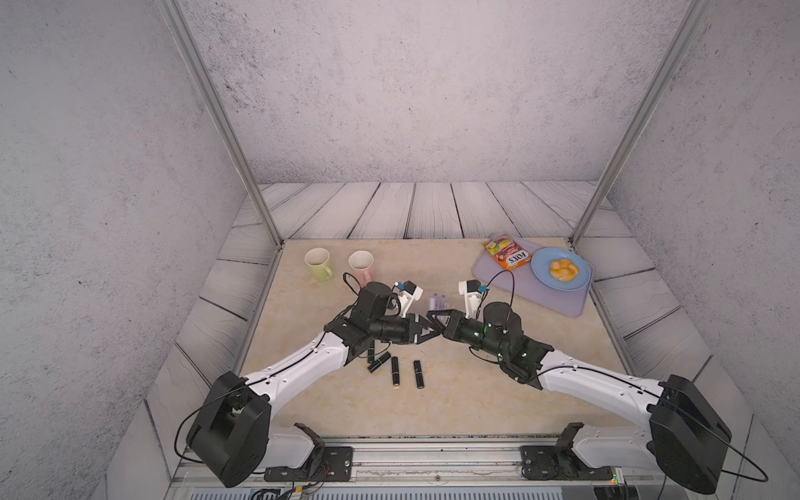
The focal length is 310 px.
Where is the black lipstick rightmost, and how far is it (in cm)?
(418, 372), 88.3 cm
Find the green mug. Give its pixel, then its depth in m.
(315, 258), 1.069 m
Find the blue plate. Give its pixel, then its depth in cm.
(561, 269), 108.3 cm
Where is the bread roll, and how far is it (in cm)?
(563, 270), 108.9 cm
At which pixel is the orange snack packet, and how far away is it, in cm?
(506, 251), 114.8 cm
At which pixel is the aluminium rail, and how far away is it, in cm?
(378, 463), 75.9 cm
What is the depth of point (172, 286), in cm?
71.9
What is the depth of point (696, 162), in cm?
74.2
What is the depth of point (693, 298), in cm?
76.0
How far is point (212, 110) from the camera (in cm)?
86.1
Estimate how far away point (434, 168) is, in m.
1.038
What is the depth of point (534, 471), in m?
0.730
